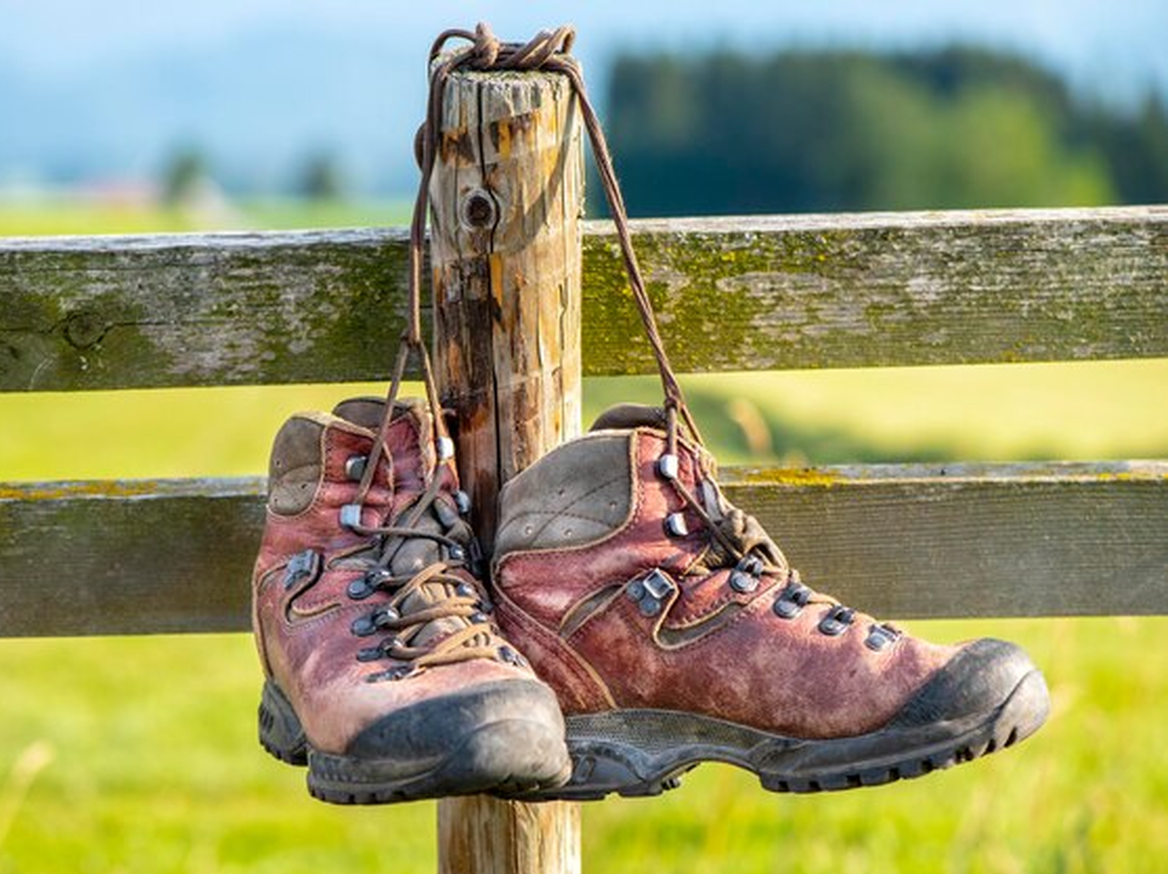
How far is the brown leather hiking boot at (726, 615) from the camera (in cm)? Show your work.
Edge pixels: (519, 650), (1026, 654)
True size ~ 29.1 cm
Size in the image = sqrt((1026 - 519)**2 + (654 - 650)**2) = 507 px
Focal length ~ 6700 px
Depth = focal length * true size / size in the image = 6700 * 29.1 / 507 = 384.6 cm
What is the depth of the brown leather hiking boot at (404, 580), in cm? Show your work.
Edge pixels: (409, 397), (409, 802)
True size ~ 23.1 cm
Size in the image = 802 - 397 = 405 px
Depth = focal length * true size / size in the image = 6700 * 23.1 / 405 = 382.1 cm
